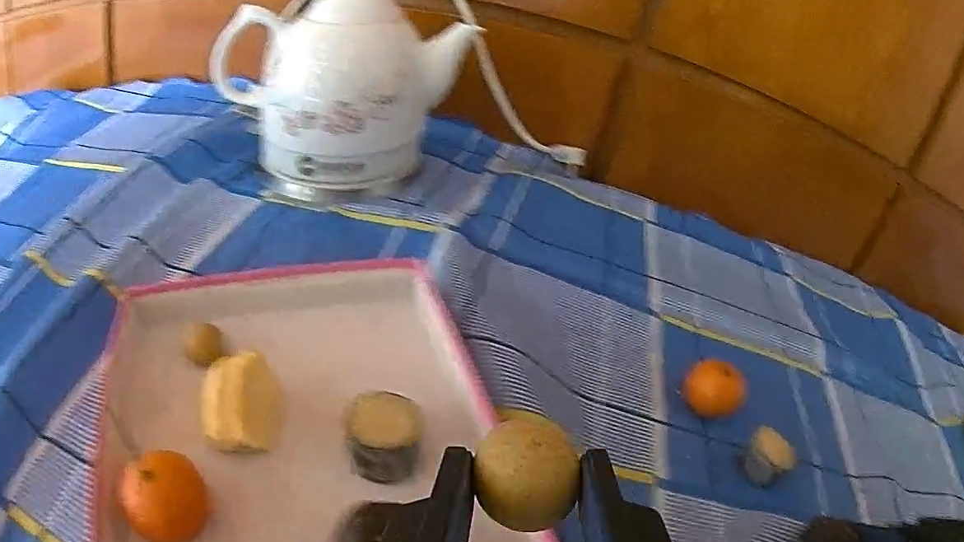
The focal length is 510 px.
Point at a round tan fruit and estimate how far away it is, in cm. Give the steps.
Location: (524, 476)
Endpoints: (474, 472), (579, 472)
Size in the image = 579 − 474 = 105 px
Real size ≈ 2.3 cm
Depth = focal length × real size ÷ size in the image = 510 × 2.3 ÷ 105 = 11.2 cm
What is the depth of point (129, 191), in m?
0.322
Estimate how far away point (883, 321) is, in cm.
49.4
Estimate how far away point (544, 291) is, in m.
0.361
